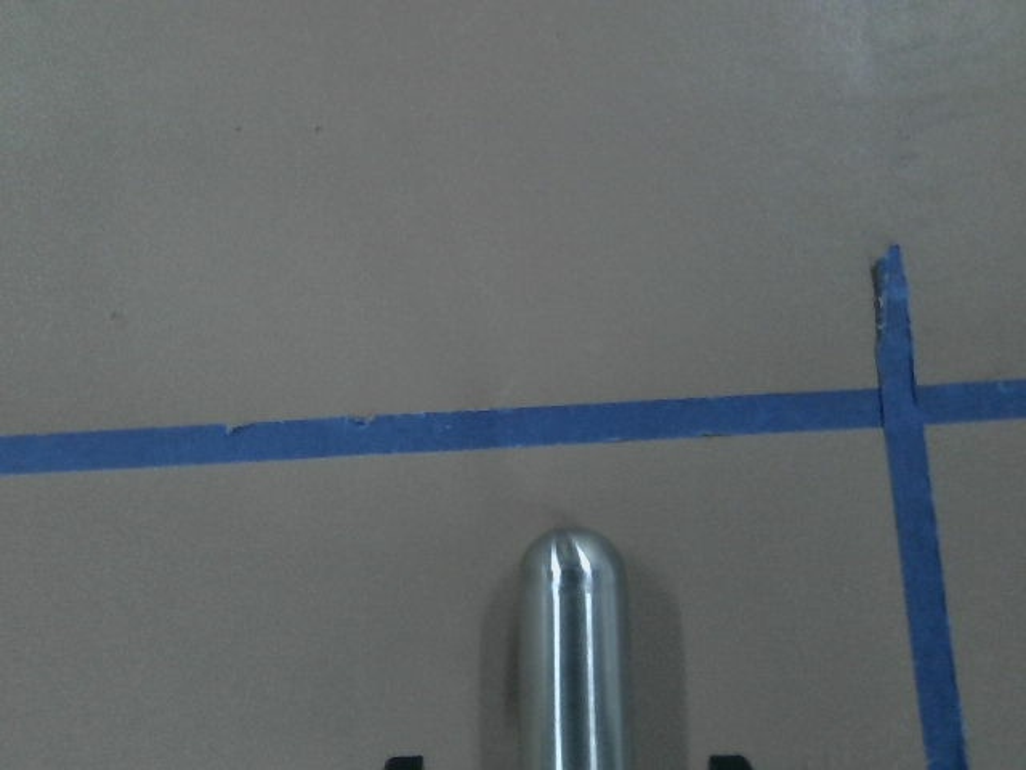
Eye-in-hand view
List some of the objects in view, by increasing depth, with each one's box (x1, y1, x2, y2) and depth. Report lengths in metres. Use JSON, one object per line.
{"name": "silver metal cylinder", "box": [519, 529, 630, 770], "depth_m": 0.173}
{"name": "blue tape", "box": [874, 245, 968, 770], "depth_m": 0.177}
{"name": "blue tape", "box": [0, 390, 880, 475], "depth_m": 0.186}
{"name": "blue tape", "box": [917, 380, 1026, 424], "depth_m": 0.187}

